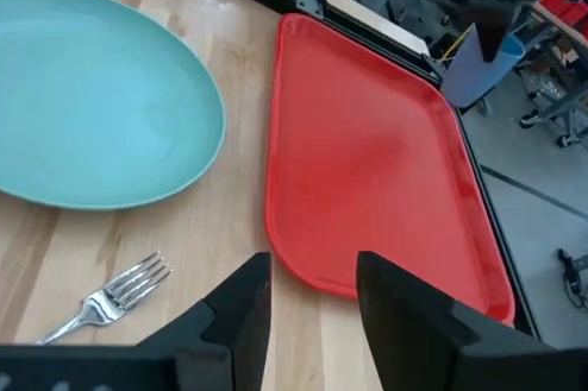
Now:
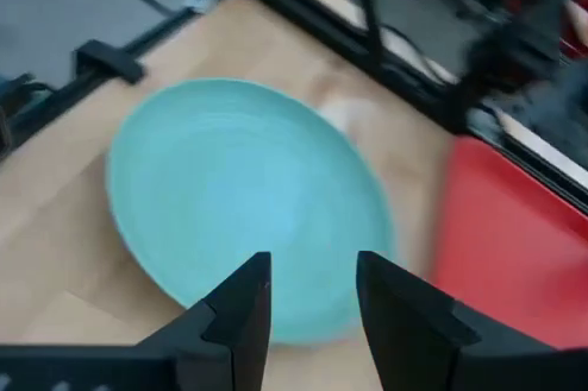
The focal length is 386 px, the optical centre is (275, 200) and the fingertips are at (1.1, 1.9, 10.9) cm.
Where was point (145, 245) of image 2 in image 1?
out of view
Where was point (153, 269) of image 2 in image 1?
out of view
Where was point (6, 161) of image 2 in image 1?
out of view
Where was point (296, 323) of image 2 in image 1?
[150, 186]
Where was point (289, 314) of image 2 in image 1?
[140, 180]
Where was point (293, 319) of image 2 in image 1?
[145, 182]
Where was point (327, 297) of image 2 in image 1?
[172, 158]
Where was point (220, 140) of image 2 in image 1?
[33, 47]
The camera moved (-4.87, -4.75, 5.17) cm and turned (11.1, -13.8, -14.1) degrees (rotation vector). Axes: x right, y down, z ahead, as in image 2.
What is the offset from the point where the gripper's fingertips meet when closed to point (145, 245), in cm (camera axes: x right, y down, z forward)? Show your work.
In image 1: out of view, so can't triangulate
Depth by eye ≈ 25.6 cm
Right of the camera = (x - centre x) * depth / focal length = (145 - 275) * 25.6 / 386 = -8.6 cm
Down from the camera = (y - centre y) * depth / focal length = (245 - 200) * 25.6 / 386 = 3.0 cm
From the fingertips = (right, down, depth) - fingertips = (-8.6, 3.0, 25.6) - (1.1, 1.9, 10.9) = (-9.7, 1.1, 14.7) cm
Between the fingers? no
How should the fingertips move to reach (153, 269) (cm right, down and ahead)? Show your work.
In image 1: out of view, so can't triangulate
Depth by eye ≈ 23.9 cm
Right of the camera = (x - centre x) * depth / focal length = (153 - 275) * 23.9 / 386 = -7.6 cm
Down from the camera = (y - centre y) * depth / focal length = (269 - 200) * 23.9 / 386 = 4.3 cm
From the fingertips = (right, down, depth) - fingertips = (-7.6, 4.3, 23.9) - (1.1, 1.9, 10.9) = (-8.7, 2.4, 13.0) cm
Between the fingers? no
